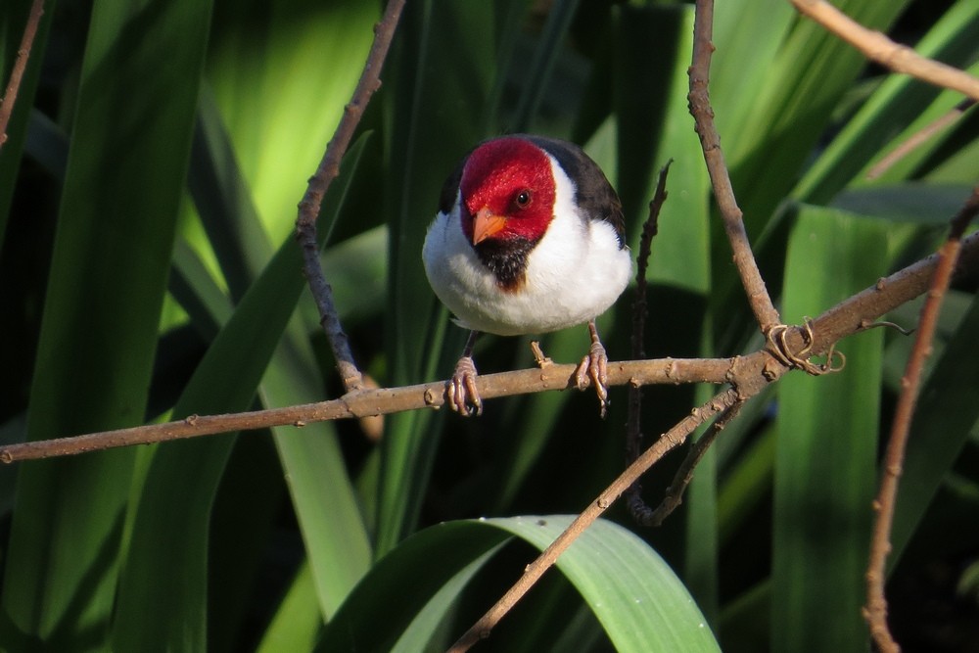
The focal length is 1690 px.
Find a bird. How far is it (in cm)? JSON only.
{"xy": [528, 252], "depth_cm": 47.0}
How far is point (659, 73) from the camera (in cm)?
46.9
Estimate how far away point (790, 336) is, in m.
0.362
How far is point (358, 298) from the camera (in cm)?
52.9
